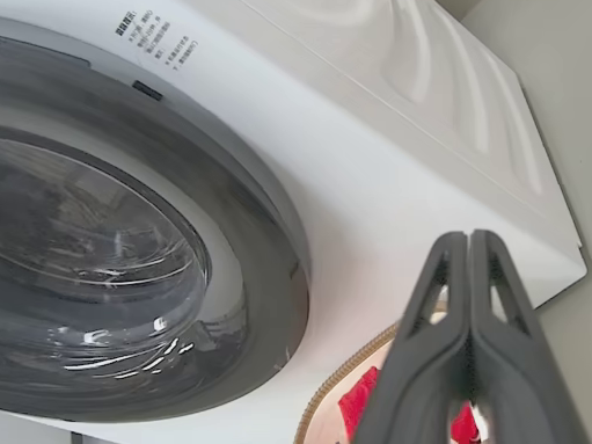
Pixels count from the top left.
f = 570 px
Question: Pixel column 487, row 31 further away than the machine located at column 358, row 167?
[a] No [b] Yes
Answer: b

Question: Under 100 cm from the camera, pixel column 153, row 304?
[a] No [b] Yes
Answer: b

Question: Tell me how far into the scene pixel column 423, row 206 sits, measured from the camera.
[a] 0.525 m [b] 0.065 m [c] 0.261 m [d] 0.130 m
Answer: a

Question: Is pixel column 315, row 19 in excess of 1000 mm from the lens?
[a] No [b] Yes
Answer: a

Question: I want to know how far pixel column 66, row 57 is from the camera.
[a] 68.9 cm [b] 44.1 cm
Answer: b

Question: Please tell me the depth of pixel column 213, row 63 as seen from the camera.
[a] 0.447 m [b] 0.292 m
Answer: a

